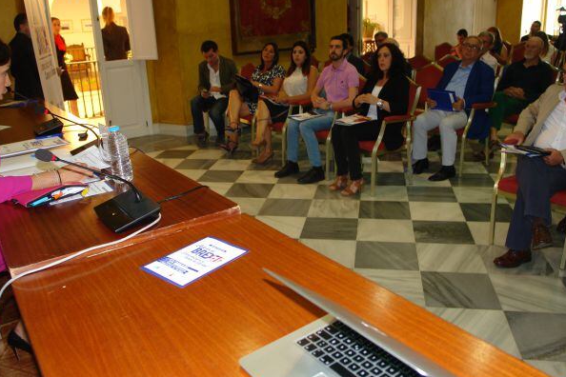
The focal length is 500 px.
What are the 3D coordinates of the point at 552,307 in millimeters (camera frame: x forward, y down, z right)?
(2517, 592, 1335)

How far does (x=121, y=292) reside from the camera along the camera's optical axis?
4.25 feet

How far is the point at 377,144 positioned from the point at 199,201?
242 centimetres

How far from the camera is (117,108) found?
6464mm

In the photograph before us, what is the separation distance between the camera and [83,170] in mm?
2125

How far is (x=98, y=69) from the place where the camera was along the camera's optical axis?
6357 mm

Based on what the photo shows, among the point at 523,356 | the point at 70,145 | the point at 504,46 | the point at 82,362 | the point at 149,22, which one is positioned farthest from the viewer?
the point at 504,46

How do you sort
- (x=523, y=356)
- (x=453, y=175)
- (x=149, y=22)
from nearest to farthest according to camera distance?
(x=523, y=356) → (x=453, y=175) → (x=149, y=22)

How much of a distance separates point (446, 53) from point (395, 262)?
18.4 ft

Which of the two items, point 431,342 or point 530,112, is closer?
point 431,342

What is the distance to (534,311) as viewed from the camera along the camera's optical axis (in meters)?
2.50

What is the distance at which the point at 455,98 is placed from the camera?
4.52 m

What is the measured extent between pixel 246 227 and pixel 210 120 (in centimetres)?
515

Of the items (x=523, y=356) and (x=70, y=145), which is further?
(x=70, y=145)

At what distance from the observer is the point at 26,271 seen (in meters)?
1.40

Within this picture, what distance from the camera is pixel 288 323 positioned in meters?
1.15

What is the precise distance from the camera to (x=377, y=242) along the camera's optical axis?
332 centimetres

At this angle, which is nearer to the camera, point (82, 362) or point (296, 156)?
point (82, 362)

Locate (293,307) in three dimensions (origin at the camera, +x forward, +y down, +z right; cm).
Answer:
(120, 28, 2)

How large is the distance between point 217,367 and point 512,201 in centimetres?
253

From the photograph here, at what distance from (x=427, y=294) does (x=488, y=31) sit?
4.97 metres

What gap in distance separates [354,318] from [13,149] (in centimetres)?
234

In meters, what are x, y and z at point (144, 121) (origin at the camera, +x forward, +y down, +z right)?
(6.73, -0.91, -1.87)
